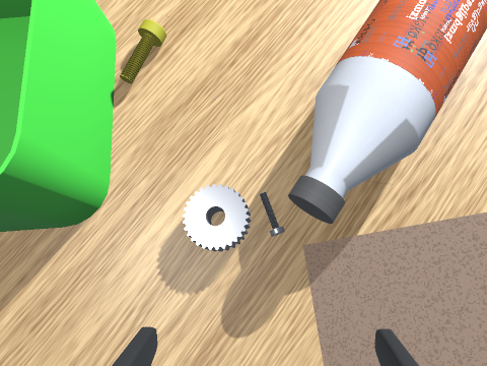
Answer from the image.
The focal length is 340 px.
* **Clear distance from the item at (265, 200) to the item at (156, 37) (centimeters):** 12.5 cm
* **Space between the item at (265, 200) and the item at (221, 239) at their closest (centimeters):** 0.9 cm
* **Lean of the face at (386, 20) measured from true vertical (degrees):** 54 deg
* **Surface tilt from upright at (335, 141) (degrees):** 55 deg
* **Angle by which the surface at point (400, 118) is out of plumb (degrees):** 53 deg
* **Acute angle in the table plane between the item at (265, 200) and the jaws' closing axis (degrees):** 69 deg
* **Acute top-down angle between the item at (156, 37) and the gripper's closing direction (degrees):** 67 deg
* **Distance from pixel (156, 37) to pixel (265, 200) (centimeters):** 14.5 cm
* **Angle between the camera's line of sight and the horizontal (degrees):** 75 deg
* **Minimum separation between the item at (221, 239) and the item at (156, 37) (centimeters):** 9.9 cm
